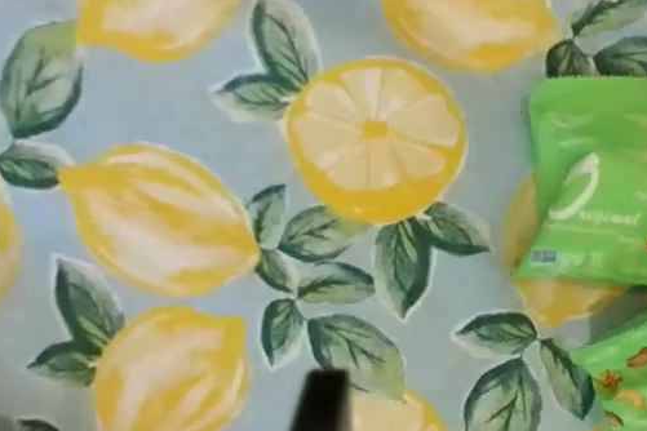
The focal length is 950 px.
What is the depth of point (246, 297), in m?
0.448
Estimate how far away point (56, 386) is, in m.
0.461
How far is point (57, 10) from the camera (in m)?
0.427
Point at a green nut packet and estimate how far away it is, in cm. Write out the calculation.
Position in the image: (619, 236)
Edge pixels: (609, 281), (620, 153)
Span in the image = √((620 − 609)² + (281 − 153)²) = 128 px
Actual span ≈ 5.7 cm
Distance from the camera = focal length × actual span ÷ span in the image = 950 × 5.7 ÷ 128 = 42.3 cm
